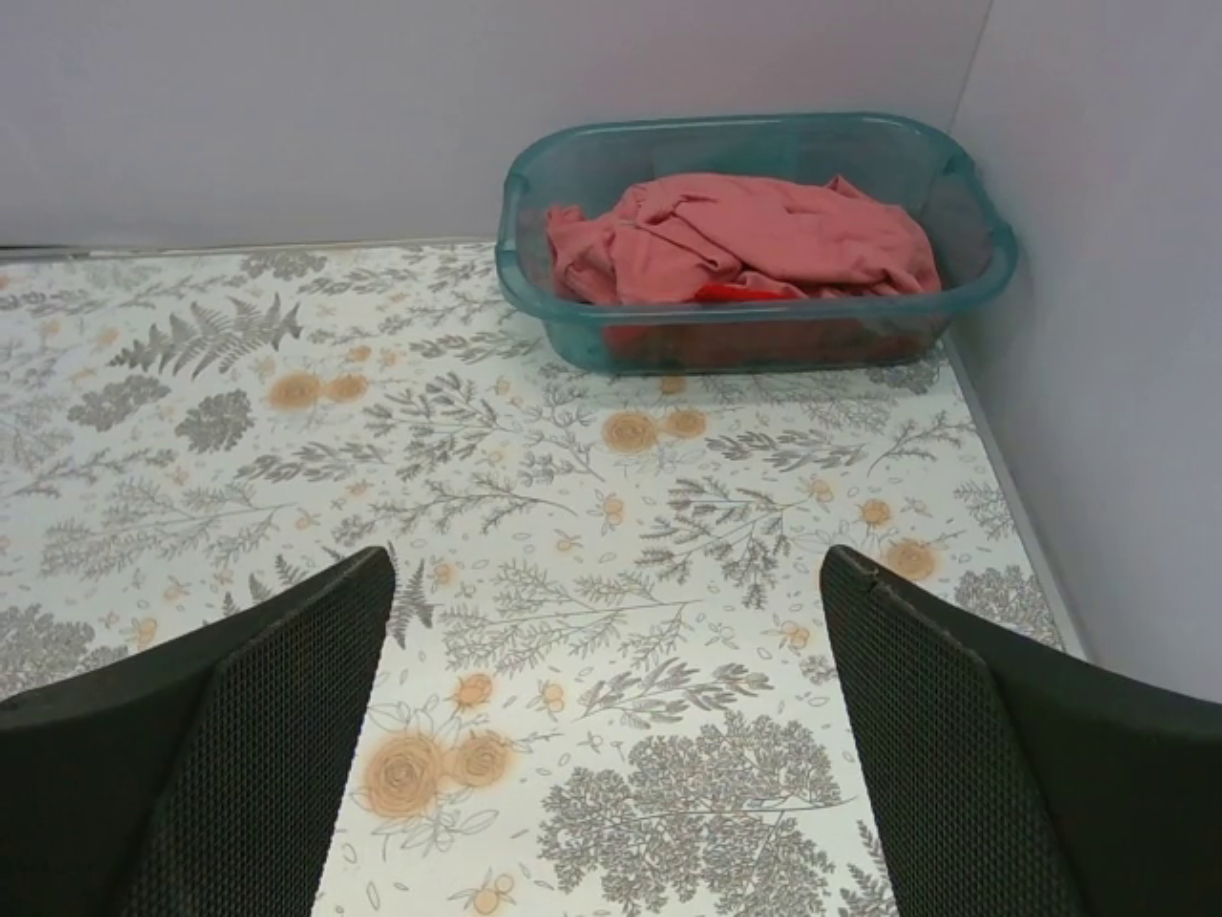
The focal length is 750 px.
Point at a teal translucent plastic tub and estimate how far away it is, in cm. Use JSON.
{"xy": [905, 163], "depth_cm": 63.1}
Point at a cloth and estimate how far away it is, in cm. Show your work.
Position in the image: (680, 234)
Edge pixels: (551, 242), (921, 230)
Size in pixels = √((921 - 551)² + (242 - 230)²) = 370 px
Physical size ≈ 28.8 cm
Depth = focal length · physical size / size in pixels = 750 · 28.8 / 370 = 58.4 cm
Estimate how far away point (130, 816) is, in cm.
6.9
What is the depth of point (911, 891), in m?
0.104
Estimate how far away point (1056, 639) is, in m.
0.428
